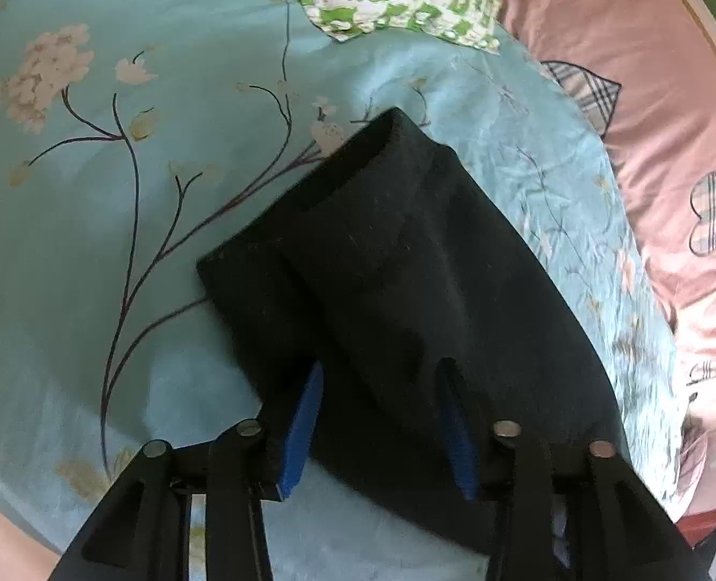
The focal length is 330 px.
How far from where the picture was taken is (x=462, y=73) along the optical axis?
301mm

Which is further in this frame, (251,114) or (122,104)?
(251,114)

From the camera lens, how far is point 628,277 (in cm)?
44.5

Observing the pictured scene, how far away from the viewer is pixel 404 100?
0.219m

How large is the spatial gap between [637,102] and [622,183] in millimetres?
167

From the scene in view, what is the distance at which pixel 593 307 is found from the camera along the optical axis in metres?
0.322

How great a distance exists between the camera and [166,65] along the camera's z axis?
0.386 ft

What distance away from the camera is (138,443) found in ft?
0.272

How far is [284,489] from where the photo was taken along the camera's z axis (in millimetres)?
66

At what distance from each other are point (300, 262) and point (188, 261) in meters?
0.043

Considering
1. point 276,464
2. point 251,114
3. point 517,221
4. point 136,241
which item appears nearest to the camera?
point 276,464

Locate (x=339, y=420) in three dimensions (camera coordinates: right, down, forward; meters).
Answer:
(-0.008, 0.050, 0.120)

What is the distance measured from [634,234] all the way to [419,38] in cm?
57.6

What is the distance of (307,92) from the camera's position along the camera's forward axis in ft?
0.551

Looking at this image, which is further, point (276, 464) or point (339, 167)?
point (339, 167)

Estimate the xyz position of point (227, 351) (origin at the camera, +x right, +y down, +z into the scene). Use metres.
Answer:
(-0.046, 0.022, 0.110)

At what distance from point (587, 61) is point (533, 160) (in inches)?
11.15

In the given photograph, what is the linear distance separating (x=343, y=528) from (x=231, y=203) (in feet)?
0.461

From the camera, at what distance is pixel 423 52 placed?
0.871 ft

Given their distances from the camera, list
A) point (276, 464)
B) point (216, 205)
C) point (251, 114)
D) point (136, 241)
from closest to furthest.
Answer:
1. point (276, 464)
2. point (136, 241)
3. point (216, 205)
4. point (251, 114)

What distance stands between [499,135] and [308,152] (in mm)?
242

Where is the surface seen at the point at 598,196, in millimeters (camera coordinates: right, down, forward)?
(397, -154, 425)

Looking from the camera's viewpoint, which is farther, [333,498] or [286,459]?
[333,498]
